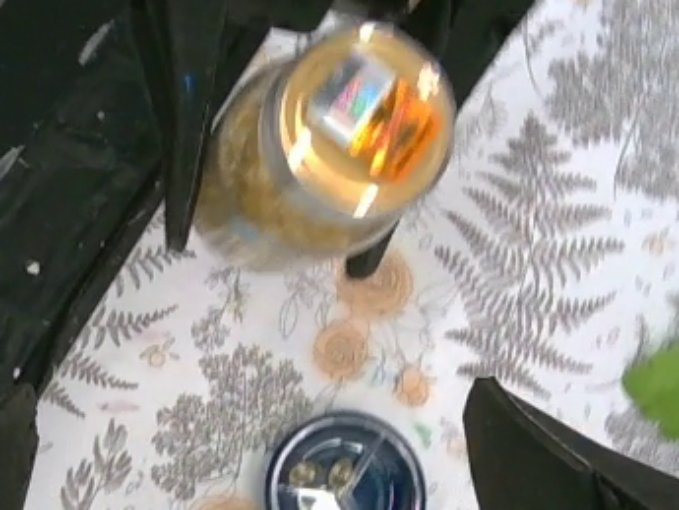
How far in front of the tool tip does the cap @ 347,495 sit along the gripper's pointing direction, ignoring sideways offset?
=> Roughly 81 millimeters.
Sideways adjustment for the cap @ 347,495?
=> Right: 42 millimeters.
